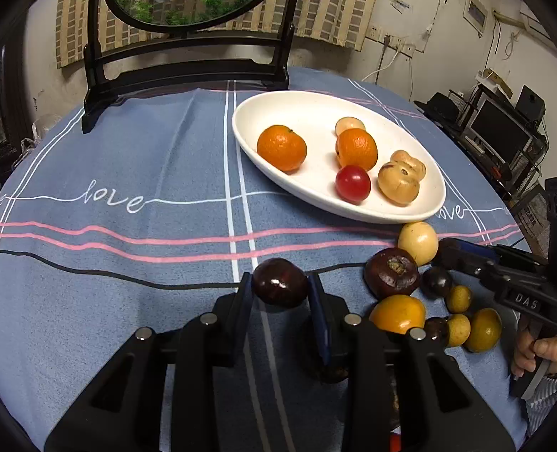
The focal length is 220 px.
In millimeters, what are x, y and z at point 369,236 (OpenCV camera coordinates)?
(76, 9, 173)

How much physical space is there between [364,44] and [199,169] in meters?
1.121

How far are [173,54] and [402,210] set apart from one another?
1.057 m

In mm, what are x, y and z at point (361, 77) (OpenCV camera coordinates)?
(427, -764, 885)

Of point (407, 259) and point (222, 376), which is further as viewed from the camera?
point (407, 259)

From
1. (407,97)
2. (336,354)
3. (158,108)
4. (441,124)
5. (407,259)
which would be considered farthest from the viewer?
(407,97)

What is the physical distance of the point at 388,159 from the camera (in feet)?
0.824

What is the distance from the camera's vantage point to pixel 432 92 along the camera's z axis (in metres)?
0.931

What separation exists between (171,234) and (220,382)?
104mm

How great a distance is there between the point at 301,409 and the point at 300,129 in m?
0.277

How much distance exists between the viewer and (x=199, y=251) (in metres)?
0.141

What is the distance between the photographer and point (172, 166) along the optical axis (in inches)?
7.28

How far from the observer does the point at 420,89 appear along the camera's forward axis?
3.054ft

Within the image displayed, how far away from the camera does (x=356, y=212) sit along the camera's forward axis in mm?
140

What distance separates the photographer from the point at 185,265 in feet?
0.435

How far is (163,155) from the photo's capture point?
19.3 centimetres

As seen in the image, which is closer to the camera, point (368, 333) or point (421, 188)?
point (368, 333)
